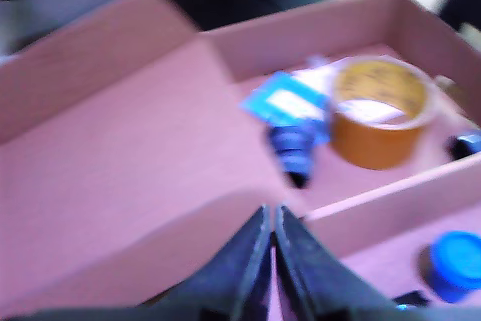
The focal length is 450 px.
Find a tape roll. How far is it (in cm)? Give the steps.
Position in the image: (382, 98)
Edge pixels: (383, 57), (383, 168)
Apparent size = 168 - 57 = 111 px
Real size: about 9.6 cm
Depth = focal length * real size / apparent size = 450 * 9.6 / 111 = 38.9 cm
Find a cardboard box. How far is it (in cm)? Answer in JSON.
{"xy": [102, 161], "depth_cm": 34.6}
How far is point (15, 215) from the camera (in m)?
0.34
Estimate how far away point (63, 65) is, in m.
0.36
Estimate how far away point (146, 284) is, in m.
0.26
